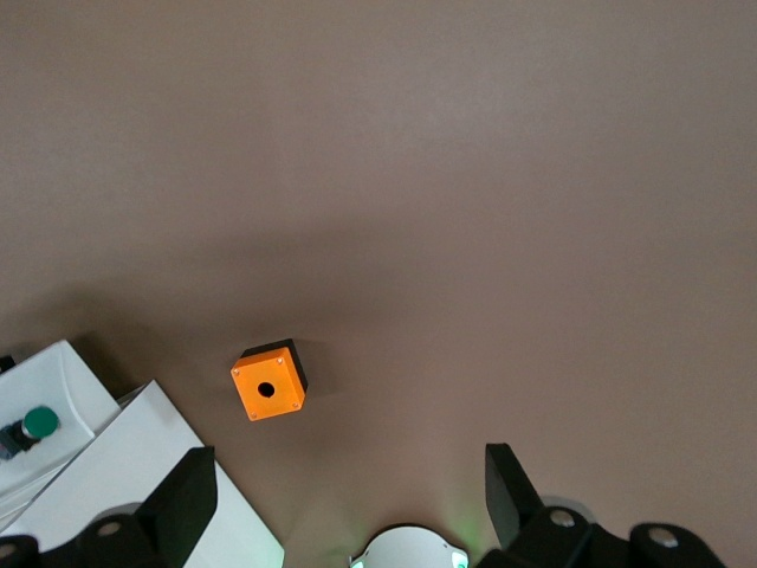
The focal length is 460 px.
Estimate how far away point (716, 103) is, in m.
0.54
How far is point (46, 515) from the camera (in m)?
0.43
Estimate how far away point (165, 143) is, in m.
0.56
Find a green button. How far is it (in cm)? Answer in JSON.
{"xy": [40, 420], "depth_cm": 52.5}
